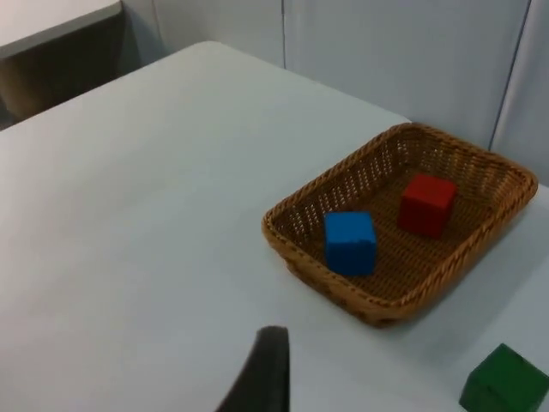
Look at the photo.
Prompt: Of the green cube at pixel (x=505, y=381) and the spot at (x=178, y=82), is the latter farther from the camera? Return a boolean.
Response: true

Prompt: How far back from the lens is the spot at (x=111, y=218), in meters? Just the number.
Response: 0.680

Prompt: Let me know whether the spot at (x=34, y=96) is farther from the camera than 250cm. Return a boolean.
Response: false

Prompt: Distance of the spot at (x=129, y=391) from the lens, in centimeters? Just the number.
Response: 49.5

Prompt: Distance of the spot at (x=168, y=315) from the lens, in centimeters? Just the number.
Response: 55.9

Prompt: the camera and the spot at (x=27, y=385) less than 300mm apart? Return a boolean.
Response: false

